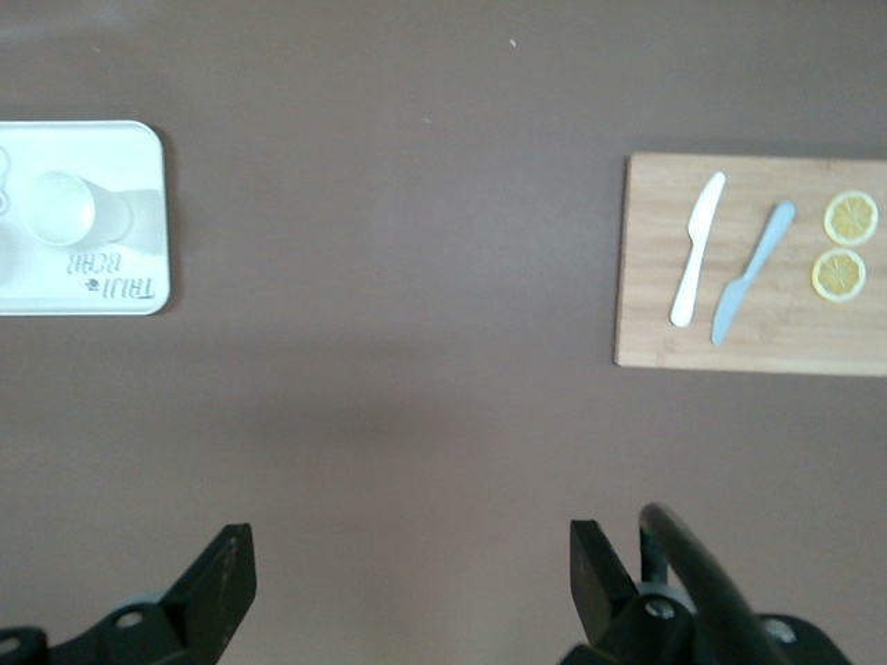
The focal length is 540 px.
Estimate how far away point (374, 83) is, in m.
0.601
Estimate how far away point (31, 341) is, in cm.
64.1
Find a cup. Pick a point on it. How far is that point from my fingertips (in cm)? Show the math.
Where the fingertips would meet: pixel (411, 530), depth ~ 16.4 cm
Cup: pixel (72, 211), depth ~ 62.0 cm
Ahead = object depth - fingertip depth = 62.0 - 16.4 = 45.6 cm
Right of the fingertips ~ -42.6 cm
Down from the fingertips ~ -20.4 cm
Distance = sqrt(ahead**2 + right**2 + down**2) = sqrt(45.6**2 + (-42.6)**2 + (-20.4)**2) = 65.7 cm
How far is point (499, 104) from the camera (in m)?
0.600
